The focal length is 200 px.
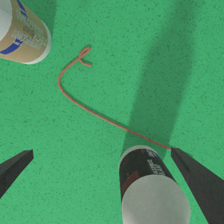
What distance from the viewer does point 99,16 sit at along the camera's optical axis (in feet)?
0.80

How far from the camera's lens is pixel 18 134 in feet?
0.86

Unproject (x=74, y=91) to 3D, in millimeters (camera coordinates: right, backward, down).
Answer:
(-46, -255, -25)

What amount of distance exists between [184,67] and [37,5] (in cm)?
19.4

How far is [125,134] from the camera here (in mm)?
262

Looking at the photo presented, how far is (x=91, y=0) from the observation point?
0.24 metres

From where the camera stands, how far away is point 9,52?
0.598ft

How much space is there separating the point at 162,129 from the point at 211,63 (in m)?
0.11

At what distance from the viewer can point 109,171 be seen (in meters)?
0.27

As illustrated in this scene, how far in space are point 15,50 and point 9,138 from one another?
0.413ft

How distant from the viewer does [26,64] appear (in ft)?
0.82

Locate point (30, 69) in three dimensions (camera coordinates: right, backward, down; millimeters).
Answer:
(-98, -252, -52)

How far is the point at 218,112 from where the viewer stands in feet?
0.85

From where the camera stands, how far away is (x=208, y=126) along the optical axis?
26.0 cm

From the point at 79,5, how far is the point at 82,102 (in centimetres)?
11.6

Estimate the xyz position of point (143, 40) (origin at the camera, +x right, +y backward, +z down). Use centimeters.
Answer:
(4.0, -24.7, -8.9)

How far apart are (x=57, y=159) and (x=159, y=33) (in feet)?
0.68
